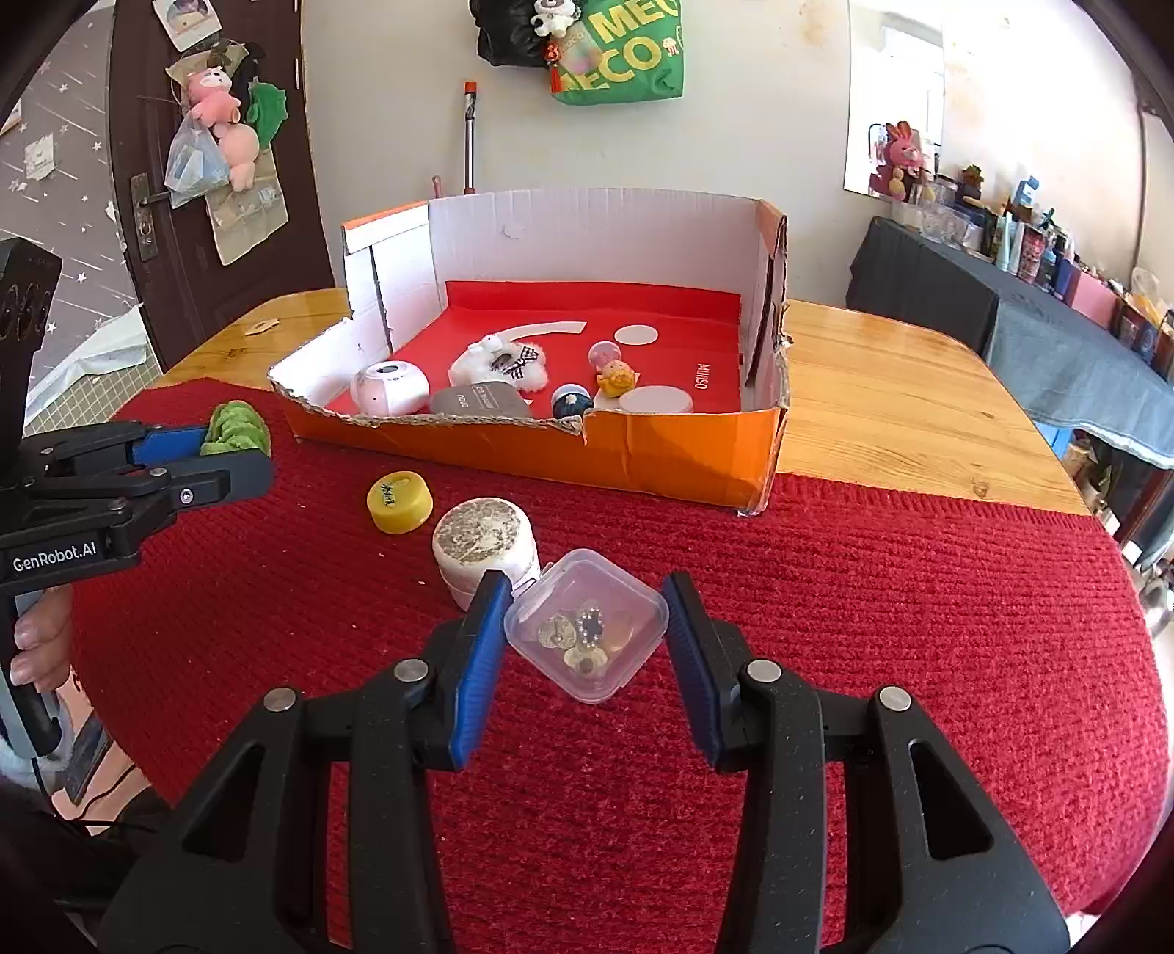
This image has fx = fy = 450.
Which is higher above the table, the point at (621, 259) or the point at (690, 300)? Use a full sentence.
The one that's higher is the point at (621, 259).
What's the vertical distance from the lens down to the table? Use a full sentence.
The camera is 141 mm above the table.
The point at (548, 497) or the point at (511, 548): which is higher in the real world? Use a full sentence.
Of the point at (548, 497) and the point at (511, 548), the point at (511, 548) is higher.
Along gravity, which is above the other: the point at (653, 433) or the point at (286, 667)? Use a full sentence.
The one that's higher is the point at (653, 433).
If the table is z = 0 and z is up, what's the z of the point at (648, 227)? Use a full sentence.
The point at (648, 227) is 84 mm above the table.
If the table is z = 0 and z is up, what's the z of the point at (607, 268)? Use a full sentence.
The point at (607, 268) is 48 mm above the table.
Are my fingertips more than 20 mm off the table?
Yep.
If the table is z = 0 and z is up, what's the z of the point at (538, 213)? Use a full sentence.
Measured up from the table, the point at (538, 213) is at 94 mm.
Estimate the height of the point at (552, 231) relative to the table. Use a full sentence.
Relative to the table, the height of the point at (552, 231) is 78 mm.
